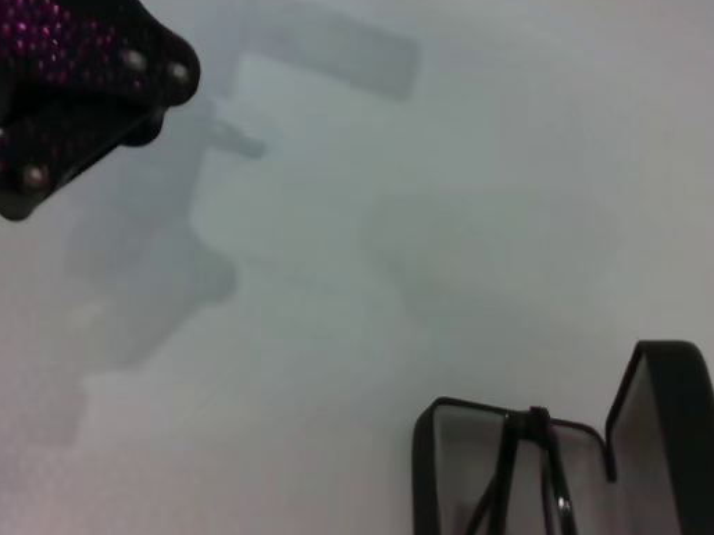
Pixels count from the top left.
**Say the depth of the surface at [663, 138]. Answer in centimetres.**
That's 46.3 cm.

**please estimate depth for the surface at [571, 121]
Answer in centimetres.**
Estimated at 43.8 cm.

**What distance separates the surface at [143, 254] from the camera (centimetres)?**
Estimated at 29.5 cm.

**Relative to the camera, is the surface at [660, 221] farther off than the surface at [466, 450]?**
Yep

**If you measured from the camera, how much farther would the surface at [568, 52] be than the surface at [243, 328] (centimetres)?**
Roughly 17.5 cm.

